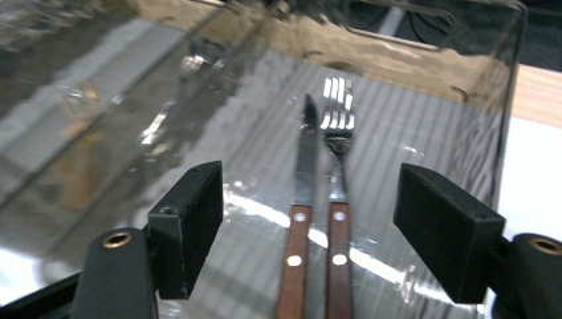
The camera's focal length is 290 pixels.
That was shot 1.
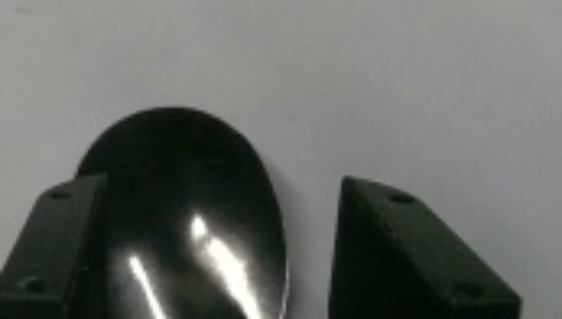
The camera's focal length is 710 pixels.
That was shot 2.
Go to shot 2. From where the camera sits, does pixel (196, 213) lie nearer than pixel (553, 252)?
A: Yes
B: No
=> A
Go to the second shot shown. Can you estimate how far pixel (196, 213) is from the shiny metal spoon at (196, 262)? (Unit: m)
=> 0.008 metres
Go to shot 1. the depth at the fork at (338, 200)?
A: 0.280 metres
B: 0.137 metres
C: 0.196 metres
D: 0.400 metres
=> C
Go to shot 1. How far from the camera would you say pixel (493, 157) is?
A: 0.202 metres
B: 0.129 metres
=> B
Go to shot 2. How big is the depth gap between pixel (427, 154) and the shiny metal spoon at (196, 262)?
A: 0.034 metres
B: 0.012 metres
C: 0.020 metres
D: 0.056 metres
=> A
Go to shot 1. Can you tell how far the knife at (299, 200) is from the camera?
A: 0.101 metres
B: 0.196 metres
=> B
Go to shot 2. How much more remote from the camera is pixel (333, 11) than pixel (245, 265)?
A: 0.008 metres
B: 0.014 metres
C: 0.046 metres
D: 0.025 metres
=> C
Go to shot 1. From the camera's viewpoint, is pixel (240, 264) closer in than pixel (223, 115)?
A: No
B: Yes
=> B
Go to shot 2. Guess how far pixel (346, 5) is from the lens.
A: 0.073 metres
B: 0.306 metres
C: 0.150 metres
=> C
